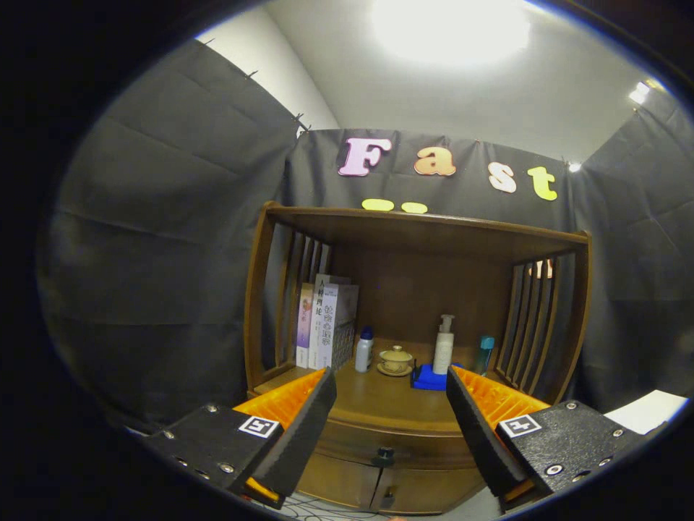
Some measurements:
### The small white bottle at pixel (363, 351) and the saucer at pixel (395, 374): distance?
10.2 centimeters

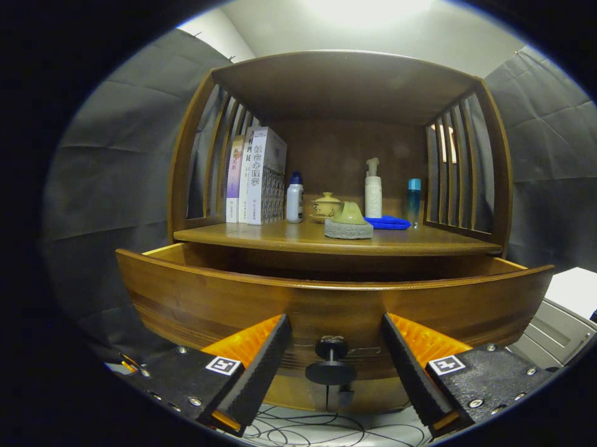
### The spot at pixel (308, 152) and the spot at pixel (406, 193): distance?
33.0 centimeters

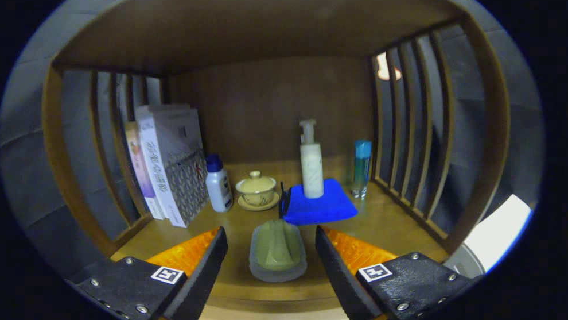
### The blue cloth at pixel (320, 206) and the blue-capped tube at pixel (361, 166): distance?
12.8 centimeters

